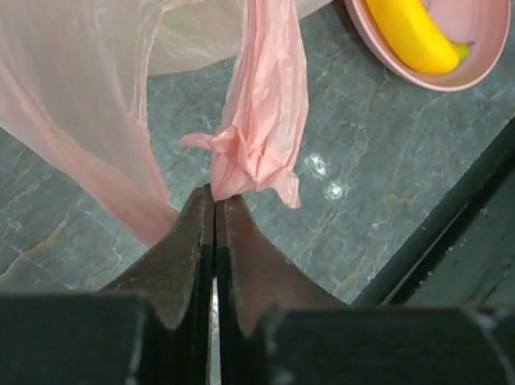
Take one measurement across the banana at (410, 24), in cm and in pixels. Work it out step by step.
Real size ≈ 3.7 cm
Opposite edges: (388, 42), (426, 12)
Size in the image = sqrt((426 - 388)^2 + (42 - 12)^2) = 48 px
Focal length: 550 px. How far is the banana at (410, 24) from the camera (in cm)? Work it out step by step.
Depth = focal length * real size / size in the image = 550 * 3.7 / 48 = 42.4 cm
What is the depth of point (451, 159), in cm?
48.0
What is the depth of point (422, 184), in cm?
46.0
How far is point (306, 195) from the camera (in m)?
0.40
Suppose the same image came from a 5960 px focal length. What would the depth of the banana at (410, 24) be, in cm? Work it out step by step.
Depth = focal length * real size / size in the image = 5960 * 3.7 / 48 = 459.4 cm
